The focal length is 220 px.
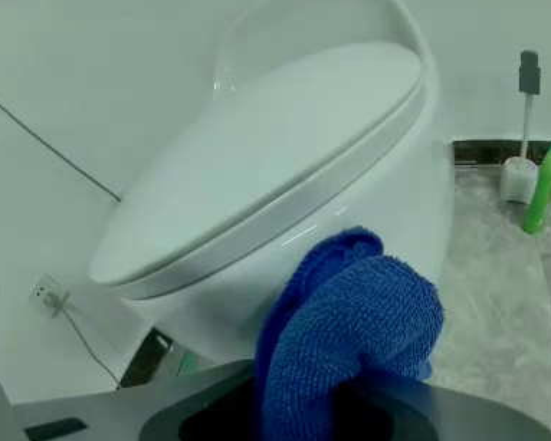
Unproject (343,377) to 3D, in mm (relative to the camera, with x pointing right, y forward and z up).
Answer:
(23, 60, -53)

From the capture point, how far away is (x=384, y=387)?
0.185 ft

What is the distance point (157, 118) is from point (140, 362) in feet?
2.766

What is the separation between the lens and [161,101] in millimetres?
747

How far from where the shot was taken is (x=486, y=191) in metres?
0.480

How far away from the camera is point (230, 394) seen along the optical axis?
6.2 centimetres

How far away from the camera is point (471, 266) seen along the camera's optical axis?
36.8 centimetres

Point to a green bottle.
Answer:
[543,188]

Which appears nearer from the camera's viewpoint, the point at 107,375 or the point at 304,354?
the point at 304,354

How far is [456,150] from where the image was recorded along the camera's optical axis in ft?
1.920

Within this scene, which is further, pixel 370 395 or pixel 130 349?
pixel 130 349

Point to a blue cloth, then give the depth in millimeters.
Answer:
(328, 355), 63 millimeters

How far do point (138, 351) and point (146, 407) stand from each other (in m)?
0.751

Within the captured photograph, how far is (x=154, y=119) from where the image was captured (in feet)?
2.380

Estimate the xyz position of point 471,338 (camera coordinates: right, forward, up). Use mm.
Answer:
(369, 276, -210)

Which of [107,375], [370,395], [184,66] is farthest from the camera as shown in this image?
[184,66]

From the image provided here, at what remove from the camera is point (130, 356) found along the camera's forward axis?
1.801ft

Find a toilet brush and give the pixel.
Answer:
(528, 131)

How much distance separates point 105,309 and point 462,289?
3.098ft
